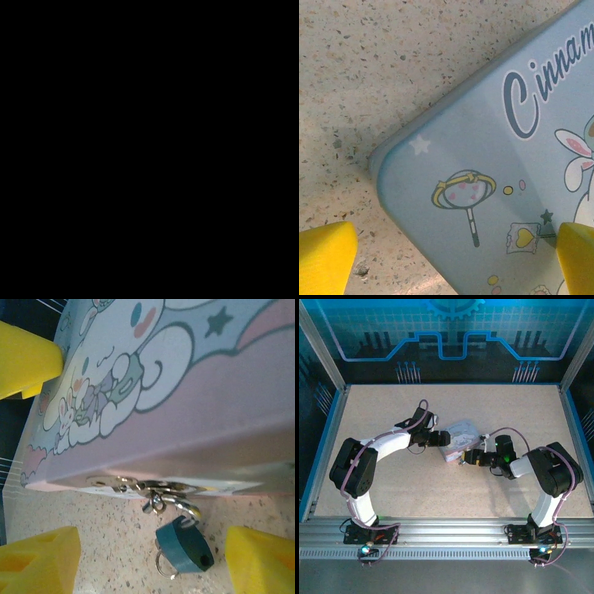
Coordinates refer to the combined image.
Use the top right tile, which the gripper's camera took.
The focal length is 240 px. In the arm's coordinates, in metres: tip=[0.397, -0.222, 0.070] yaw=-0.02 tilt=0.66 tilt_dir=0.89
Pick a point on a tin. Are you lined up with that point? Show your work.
Tin: pixel (512, 159)
Where the gripper would land if lowered straight down: (455, 235)
Gap right in the picture ≈ 0.014 m
Gap up in the picture ≈ 0.029 m
Picture right, in the arm's axes = (cos(yaw), sin(yaw)) = (cos(-0.02), sin(-0.02)) = (1.000, -0.020)
Picture up, in the arm's axes = (-sin(yaw), cos(yaw)) = (0.020, 1.000)
Move = gap right * picture right + gap up * picture up = 0.014 * (1.000, -0.020) + 0.029 * (0.020, 1.000) = (0.015, 0.029) m
Goal = tip + move = (0.397, -0.222) + (0.015, 0.029) = (0.412, -0.193) m
Distance to move = sqrt(0.015^2 + 0.029^2) = 0.033 m
Lined up (within 0.02 m)? 0.033 >= 0.02, so no
